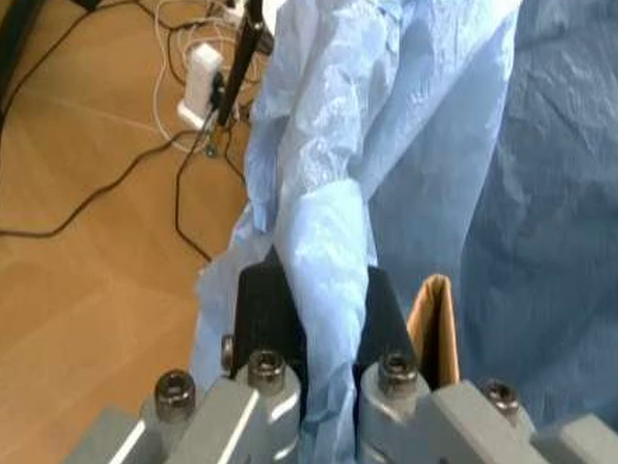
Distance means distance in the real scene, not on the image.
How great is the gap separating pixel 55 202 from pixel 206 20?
0.793 m

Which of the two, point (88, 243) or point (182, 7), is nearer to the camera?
point (88, 243)

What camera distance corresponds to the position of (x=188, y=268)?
105.1cm

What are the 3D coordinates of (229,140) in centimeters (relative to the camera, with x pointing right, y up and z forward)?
(-23.3, 19.8, 131.9)

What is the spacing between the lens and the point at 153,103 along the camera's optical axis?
1.278 meters

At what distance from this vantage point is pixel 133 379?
2.884 feet

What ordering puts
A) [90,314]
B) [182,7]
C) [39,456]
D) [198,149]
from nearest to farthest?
1. [39,456]
2. [90,314]
3. [198,149]
4. [182,7]

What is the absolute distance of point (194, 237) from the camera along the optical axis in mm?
1102

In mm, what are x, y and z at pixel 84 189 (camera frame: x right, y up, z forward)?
(-536, 76, 1049)

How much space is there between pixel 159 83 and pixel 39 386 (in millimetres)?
758

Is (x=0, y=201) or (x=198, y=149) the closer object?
(x=0, y=201)

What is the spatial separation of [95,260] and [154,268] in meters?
0.129

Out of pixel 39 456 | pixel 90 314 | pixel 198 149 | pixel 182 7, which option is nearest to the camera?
pixel 39 456

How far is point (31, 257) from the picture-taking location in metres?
0.918

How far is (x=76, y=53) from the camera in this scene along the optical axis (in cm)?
126.0

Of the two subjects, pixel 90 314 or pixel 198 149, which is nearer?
pixel 90 314

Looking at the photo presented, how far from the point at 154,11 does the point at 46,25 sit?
0.344m

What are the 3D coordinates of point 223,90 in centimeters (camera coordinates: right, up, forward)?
(-23.8, 29.4, 126.0)

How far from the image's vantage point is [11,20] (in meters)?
1.145

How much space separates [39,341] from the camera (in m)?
0.842

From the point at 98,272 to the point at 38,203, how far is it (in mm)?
194

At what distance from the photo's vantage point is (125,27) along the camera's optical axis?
1398 millimetres

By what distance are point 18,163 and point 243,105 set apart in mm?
637
